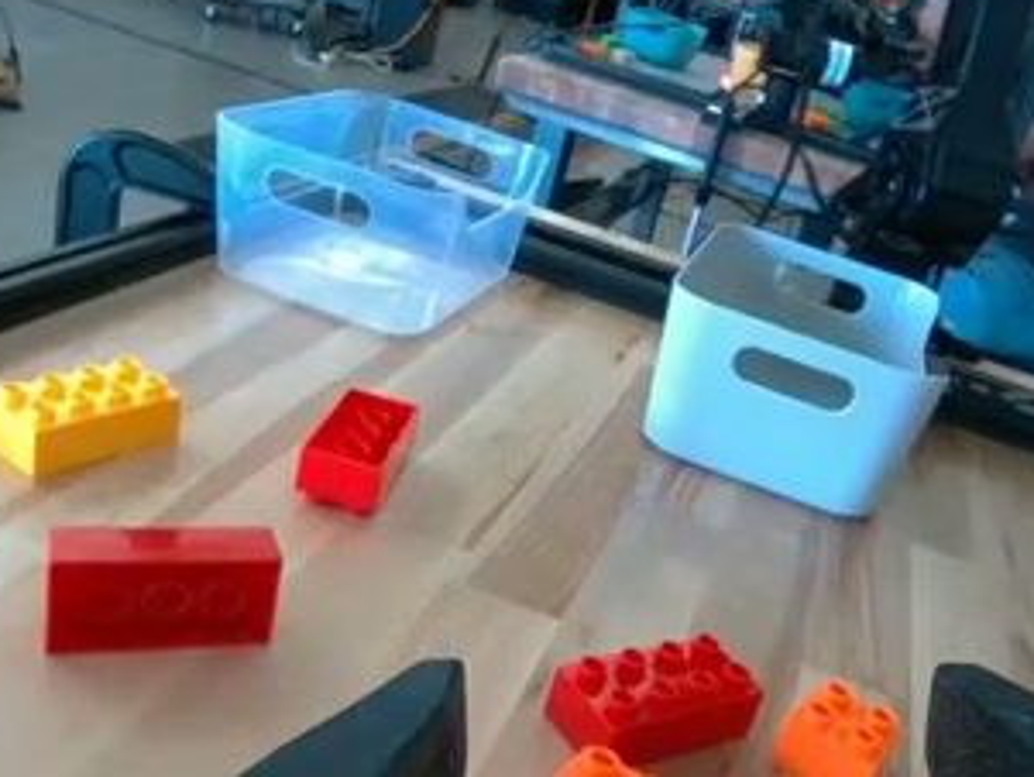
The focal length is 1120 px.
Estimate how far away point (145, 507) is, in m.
0.39
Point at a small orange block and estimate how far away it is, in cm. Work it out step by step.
Position in the image: (833, 734)
Edges: (786, 716), (884, 766)
Span in the image = √((884 - 786)² + (766 - 716)²) = 110 px
Real span ≈ 3.4 cm
Depth = focal length × real span / span in the image = 1120 × 3.4 / 110 = 34.6 cm
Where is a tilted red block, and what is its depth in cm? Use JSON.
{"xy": [355, 445], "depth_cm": 42.8}
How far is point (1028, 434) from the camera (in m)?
0.71
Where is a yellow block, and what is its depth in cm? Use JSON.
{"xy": [80, 414], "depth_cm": 39.5}
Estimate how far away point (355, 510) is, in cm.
42.4
